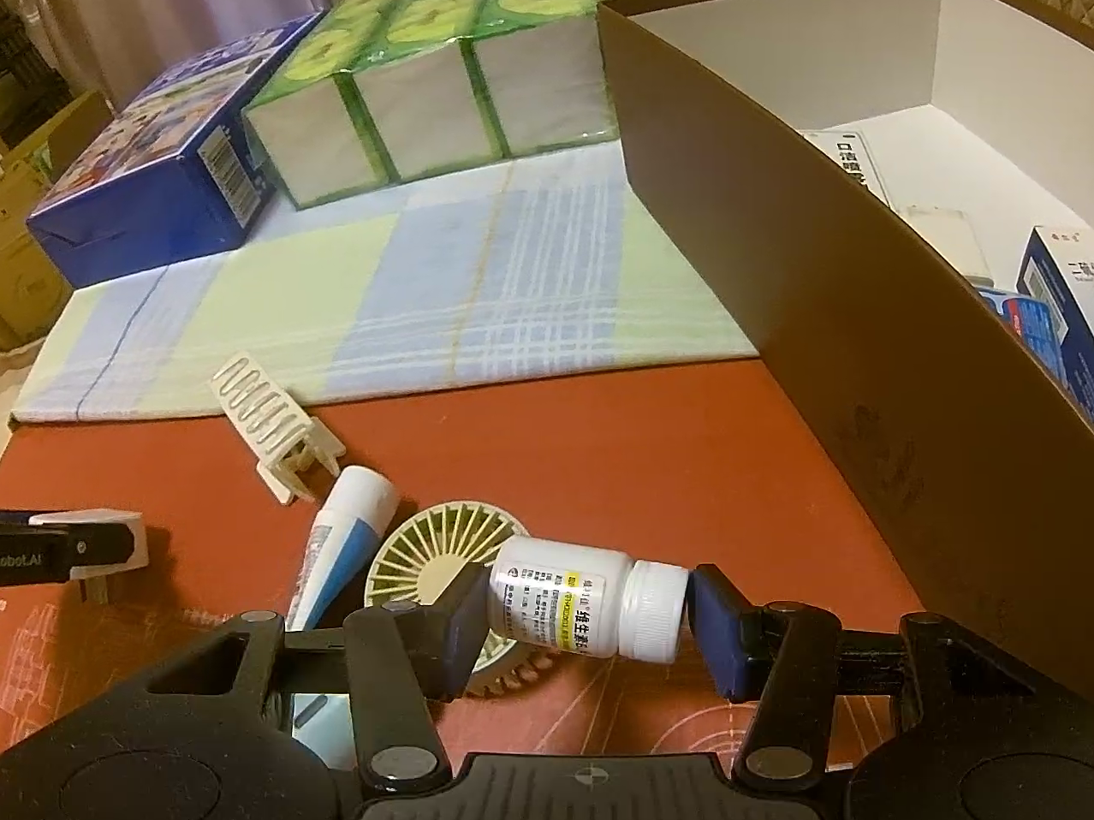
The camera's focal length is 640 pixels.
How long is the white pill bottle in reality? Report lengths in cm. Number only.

4.1

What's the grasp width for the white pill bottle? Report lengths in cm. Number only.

2.3

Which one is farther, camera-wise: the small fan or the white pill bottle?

small fan

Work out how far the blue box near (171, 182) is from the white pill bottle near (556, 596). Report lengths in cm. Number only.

41.4

